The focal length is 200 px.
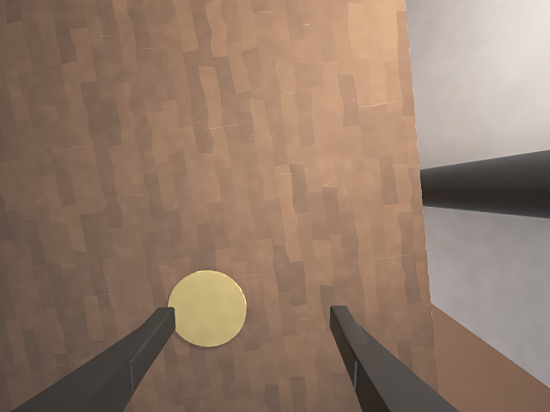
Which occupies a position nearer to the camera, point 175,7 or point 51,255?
point 175,7

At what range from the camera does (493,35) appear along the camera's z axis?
13.37 inches

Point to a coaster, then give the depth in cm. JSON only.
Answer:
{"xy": [208, 308], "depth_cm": 24.8}

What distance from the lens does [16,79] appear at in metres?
0.233

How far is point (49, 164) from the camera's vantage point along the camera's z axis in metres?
0.240

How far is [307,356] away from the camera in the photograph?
25.6cm

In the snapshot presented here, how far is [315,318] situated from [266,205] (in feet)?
0.512

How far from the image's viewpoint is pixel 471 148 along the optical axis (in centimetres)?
40.3

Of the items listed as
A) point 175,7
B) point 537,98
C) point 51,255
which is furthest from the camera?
point 537,98

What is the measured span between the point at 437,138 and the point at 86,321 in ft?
2.434

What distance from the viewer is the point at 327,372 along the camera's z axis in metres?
0.258

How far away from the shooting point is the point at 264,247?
0.807ft

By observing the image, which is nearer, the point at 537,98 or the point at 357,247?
the point at 357,247

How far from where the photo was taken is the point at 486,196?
0.984 feet

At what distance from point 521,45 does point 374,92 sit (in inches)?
11.67

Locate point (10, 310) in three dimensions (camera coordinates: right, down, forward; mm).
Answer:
(-337, 133, 254)

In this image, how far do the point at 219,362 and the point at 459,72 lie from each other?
671mm

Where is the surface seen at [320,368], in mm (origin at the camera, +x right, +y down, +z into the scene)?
(58, 211, 257)
